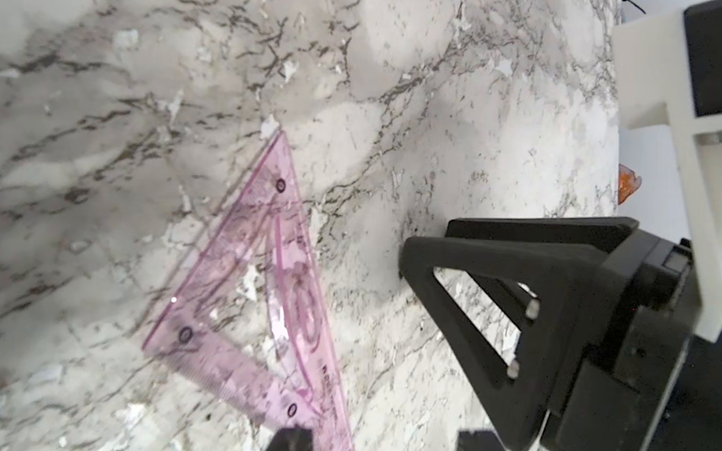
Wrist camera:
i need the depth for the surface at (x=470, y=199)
26.1cm.
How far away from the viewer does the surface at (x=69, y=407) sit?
11.7cm.
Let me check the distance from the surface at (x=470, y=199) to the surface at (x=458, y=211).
1.3cm.
